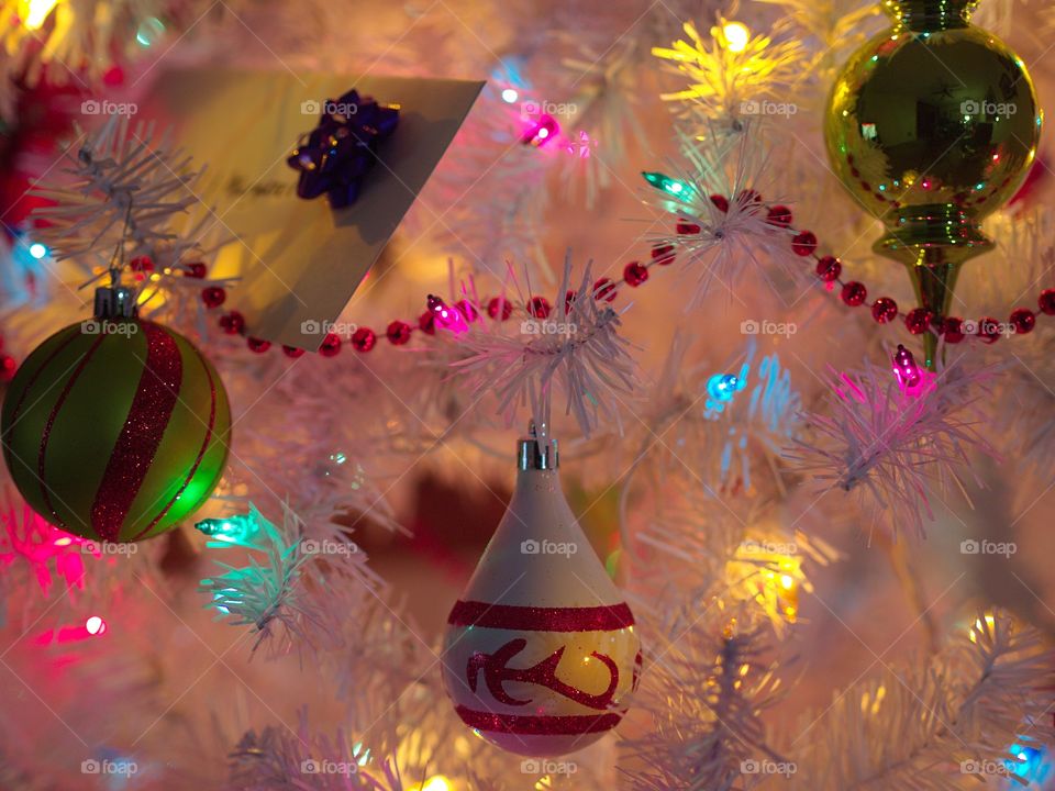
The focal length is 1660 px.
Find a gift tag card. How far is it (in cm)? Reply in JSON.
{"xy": [264, 185], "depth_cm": 54.2}
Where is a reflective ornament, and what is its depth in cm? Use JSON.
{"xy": [540, 627], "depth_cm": 46.9}
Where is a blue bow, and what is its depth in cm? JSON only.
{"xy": [342, 148], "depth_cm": 51.6}
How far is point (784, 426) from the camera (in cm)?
54.9
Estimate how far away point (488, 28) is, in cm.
58.3
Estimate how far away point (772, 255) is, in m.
0.501
